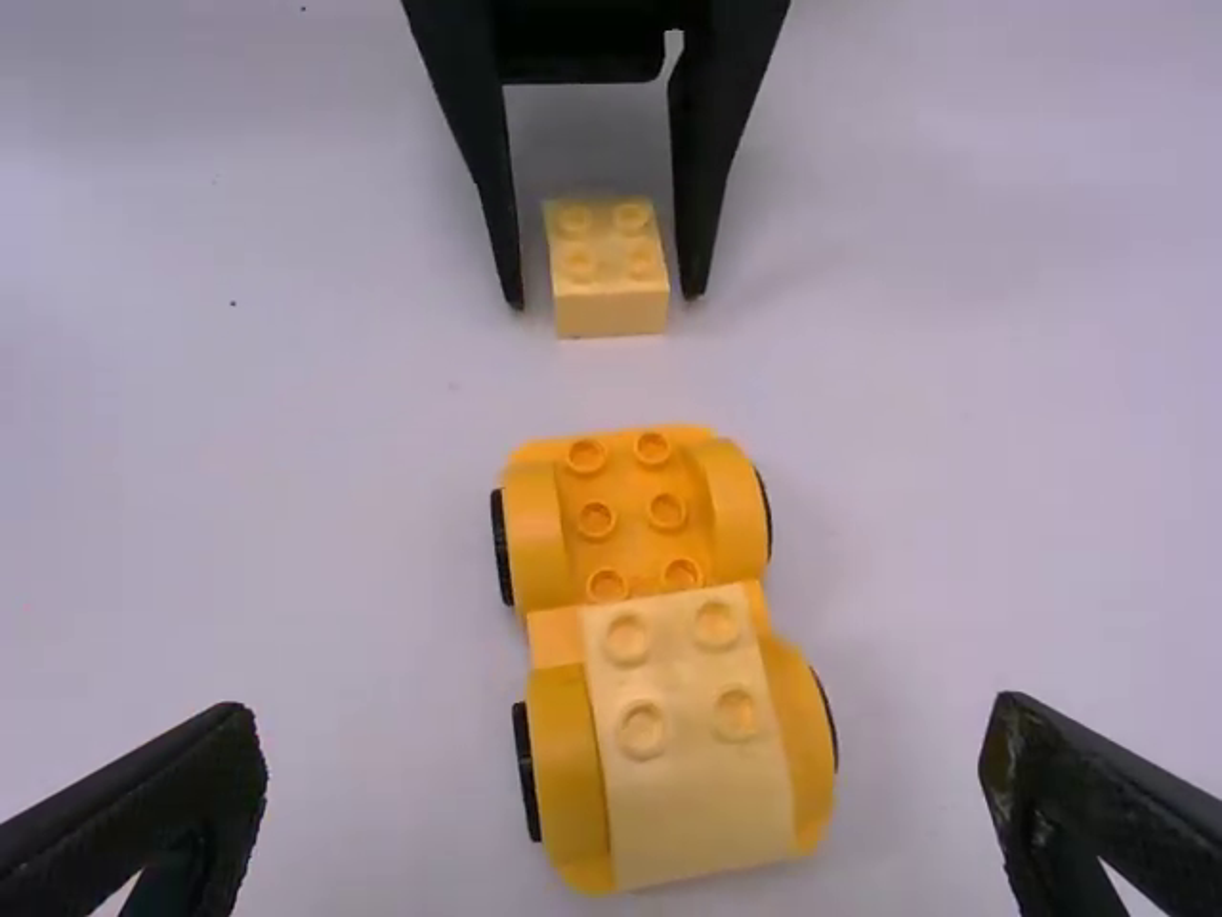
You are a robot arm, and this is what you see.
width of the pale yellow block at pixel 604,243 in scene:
32 mm
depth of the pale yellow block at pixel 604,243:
210 mm
